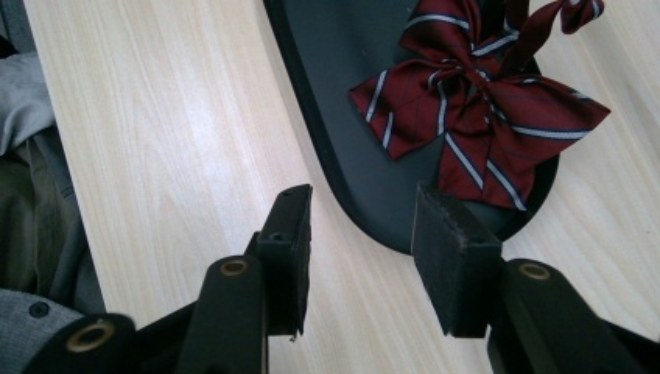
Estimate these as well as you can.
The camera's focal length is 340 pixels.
- How far does the tray seen at column 343, row 94 lie from the point of view of this shot (inches)? Tell me briefly.
- The tray seen at column 343, row 94 sits about 10.2in away.
- Which is the more distant of pixel column 157, row 141 and pixel column 512, row 212? Tell me briefly.
- That would be pixel column 157, row 141.
- Please tell me the depth of pixel column 472, row 167 as seen from the camera. (in inches) Tell me briefly.
- 9.3in from the camera.
- Order pixel column 533, row 194 and pixel column 212, row 214 by distance to the camera: which is closest? Tell me briefly.
- The nearer one is pixel column 533, row 194.
